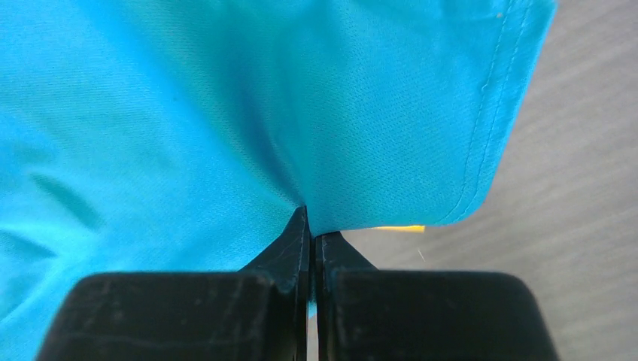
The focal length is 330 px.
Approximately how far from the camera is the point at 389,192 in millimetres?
141

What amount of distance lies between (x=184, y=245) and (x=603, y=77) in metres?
0.223

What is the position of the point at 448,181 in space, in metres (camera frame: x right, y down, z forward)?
(0.057, 0.000, 0.145)

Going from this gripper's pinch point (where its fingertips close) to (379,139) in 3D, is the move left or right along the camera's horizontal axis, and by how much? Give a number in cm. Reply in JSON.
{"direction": "right", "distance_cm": 2.8}

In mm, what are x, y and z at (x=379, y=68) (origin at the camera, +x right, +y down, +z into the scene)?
(25, -47, 136)

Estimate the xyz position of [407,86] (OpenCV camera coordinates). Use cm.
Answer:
(3.7, -4.0, 13.8)

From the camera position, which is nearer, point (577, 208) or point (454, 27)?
point (454, 27)

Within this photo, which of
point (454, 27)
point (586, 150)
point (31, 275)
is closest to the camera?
point (454, 27)

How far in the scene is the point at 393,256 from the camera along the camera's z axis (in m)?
0.191

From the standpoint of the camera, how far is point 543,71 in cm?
14.7

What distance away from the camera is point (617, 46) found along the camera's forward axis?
142mm

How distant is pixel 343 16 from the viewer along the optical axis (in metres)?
0.134

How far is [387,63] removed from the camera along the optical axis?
0.136 m

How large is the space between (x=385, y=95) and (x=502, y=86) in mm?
53

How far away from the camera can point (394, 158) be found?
0.140 meters

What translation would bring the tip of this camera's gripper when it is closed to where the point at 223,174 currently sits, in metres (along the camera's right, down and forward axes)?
(-0.046, -0.021, 0.012)

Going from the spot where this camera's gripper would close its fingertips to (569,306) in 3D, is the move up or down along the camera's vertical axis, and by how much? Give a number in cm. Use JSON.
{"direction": "down", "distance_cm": 5.9}

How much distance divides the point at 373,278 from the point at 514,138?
0.518 feet

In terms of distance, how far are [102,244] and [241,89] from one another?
128 millimetres

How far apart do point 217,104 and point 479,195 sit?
13.0 cm

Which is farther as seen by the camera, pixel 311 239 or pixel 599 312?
pixel 599 312

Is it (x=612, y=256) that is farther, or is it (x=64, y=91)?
(x=612, y=256)

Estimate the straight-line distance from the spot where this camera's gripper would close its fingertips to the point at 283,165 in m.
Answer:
0.030

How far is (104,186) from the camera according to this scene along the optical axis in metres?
0.175

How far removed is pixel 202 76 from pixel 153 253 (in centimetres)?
10.7

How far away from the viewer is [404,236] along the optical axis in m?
0.185

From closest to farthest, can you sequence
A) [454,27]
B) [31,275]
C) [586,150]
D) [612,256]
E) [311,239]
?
[311,239] → [454,27] → [586,150] → [612,256] → [31,275]
